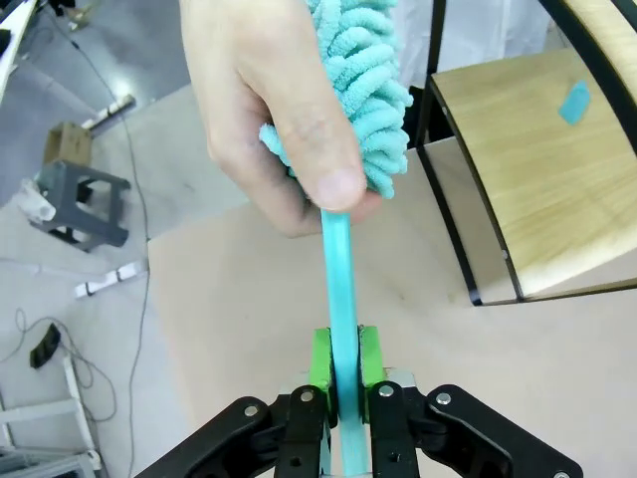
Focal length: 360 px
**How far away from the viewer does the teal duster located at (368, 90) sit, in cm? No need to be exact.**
12

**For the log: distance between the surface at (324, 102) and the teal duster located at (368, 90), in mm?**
28

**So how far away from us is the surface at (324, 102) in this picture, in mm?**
100

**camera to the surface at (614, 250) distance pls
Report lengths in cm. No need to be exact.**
23

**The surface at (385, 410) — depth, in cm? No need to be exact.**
10

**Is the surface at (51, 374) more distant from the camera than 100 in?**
No

